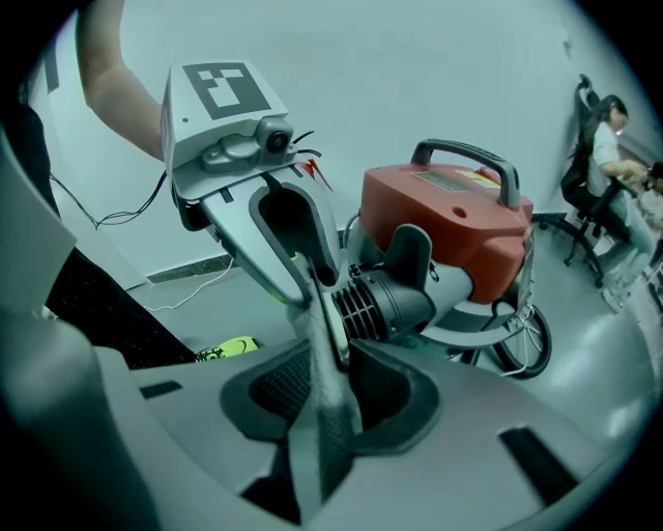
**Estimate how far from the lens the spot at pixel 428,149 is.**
157 mm

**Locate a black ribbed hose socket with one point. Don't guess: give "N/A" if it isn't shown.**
383,302

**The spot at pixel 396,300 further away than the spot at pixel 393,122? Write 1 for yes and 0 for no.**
0

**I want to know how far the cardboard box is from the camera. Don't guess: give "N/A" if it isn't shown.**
N/A

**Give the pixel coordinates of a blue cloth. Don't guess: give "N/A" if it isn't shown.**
N/A

